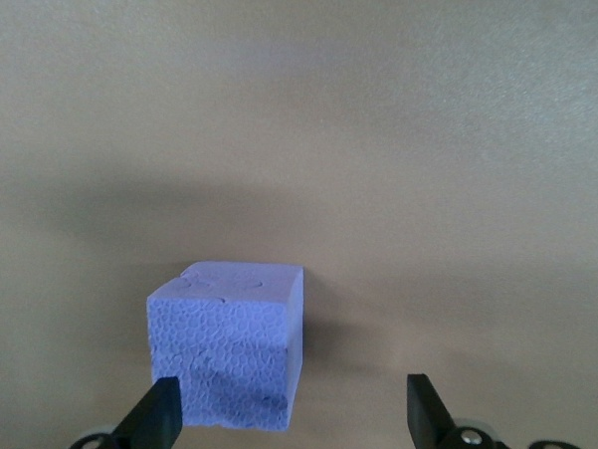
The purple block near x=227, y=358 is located 32 mm from the end effector's fingertips.
